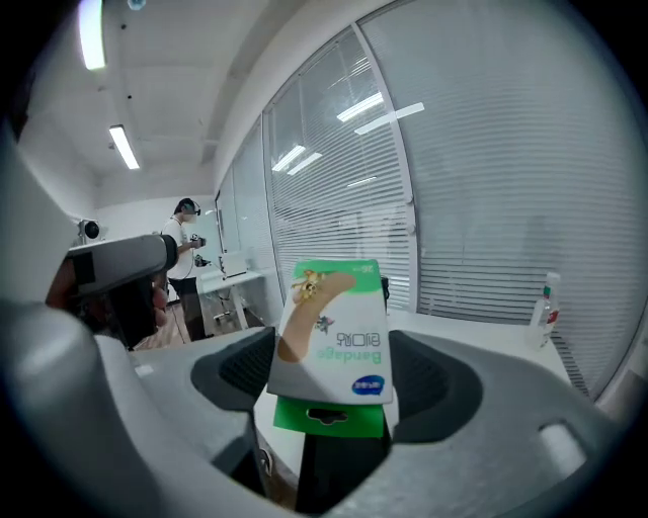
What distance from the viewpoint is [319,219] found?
0.85 m

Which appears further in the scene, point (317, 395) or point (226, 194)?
point (226, 194)

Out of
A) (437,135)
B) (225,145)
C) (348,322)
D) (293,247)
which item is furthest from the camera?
(225,145)

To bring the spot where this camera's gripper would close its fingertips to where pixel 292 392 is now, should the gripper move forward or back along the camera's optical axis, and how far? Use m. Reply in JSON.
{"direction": "back", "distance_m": 0.041}

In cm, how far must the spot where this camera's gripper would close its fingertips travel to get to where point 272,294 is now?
158.1

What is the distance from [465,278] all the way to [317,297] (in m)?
0.57

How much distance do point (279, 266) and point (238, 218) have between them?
1.26 meters

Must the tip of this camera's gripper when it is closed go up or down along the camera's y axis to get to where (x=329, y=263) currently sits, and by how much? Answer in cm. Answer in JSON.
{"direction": "up", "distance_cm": 4.7}

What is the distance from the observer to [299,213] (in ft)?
3.22

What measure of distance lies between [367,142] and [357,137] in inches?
2.40

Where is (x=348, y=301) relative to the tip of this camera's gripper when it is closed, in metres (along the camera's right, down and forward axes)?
(0.022, -0.022, -0.007)

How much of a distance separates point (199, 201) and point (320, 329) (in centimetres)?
472.0

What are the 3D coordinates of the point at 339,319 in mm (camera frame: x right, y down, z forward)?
(9, 41, 94)

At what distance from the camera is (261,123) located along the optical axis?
1.12m

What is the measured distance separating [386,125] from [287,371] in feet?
2.54

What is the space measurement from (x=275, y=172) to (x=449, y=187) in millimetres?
1159

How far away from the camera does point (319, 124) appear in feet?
2.37

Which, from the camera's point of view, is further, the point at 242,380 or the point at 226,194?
the point at 226,194

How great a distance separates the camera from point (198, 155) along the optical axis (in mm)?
2686

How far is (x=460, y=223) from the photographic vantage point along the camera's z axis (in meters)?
0.40

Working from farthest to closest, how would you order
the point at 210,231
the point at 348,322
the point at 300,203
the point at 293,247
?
1. the point at 210,231
2. the point at 293,247
3. the point at 300,203
4. the point at 348,322

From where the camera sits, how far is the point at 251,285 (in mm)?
2039

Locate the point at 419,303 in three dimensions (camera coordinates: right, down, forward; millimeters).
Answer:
(373, 190, 543)

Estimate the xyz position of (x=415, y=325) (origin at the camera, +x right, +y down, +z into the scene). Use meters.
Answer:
(0.306, 0.240, 0.456)

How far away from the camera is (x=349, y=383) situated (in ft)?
0.22

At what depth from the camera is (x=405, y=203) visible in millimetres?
512
